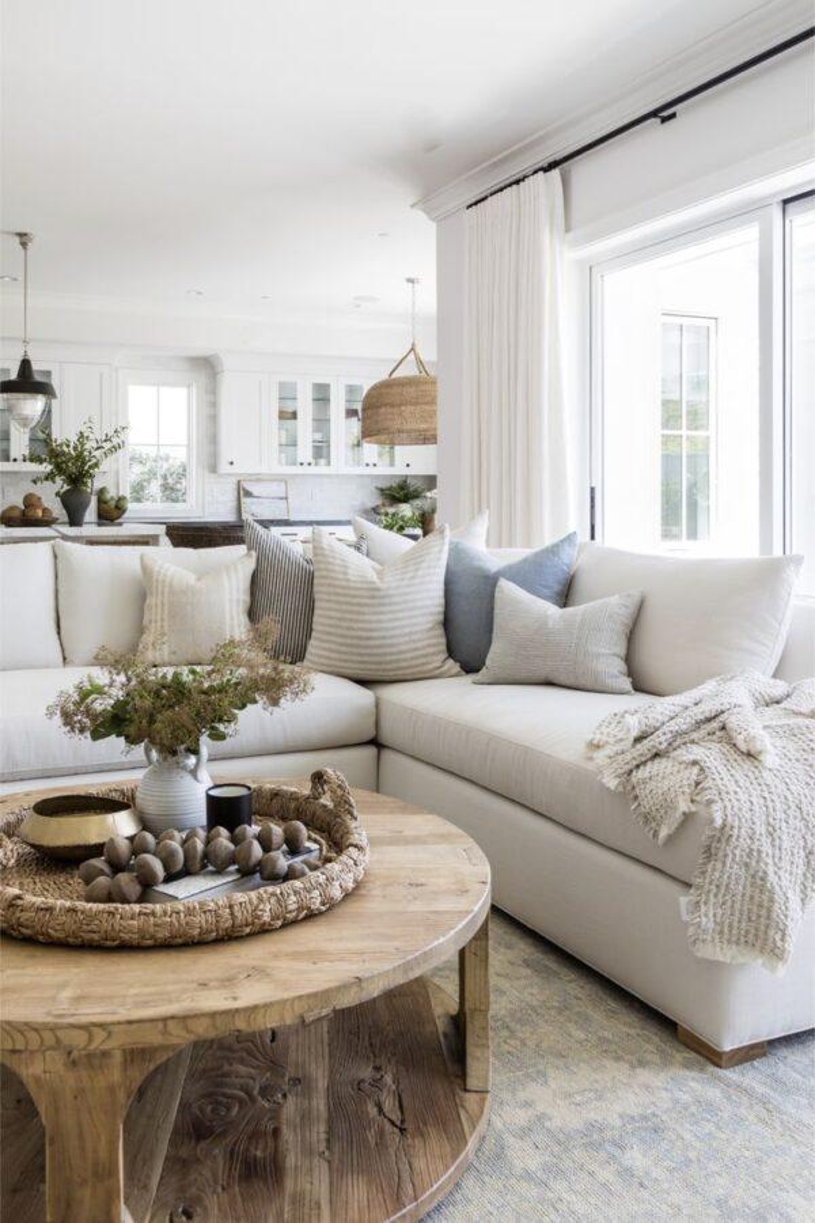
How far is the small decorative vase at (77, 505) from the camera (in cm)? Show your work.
Edges: (75, 487), (75, 527)
Real size ≈ 23.3 cm
Apparent size = 527 − 487 = 40 px
Focal length ≈ 1020 px
Distance from the camera = focal length × real size / apparent size = 1020 × 23.3 / 40 = 594.1 cm
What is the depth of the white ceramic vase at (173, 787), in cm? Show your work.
Edges: (201, 740), (201, 828)
Real size ≈ 15.8 cm
Apparent size = 828 − 740 = 88 px
Distance from the camera = focal length × real size / apparent size = 1020 × 15.8 / 88 = 183.1 cm
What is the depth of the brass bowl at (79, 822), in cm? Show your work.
Edges: (19, 829), (140, 824)
Real size ≈ 20.3 cm
Apparent size = √((140 − 19)² + (829 − 824)²) = 121 px
Distance from the camera = focal length × real size / apparent size = 1020 × 20.3 / 121 = 171.1 cm
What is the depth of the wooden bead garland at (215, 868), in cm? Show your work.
Edges: (78, 871), (321, 856)
Real size ≈ 38.2 cm
Apparent size = √((321 − 78)² + (871 − 856)²) = 243 px
Distance from the camera = focal length × real size / apparent size = 1020 × 38.2 / 243 = 160.3 cm
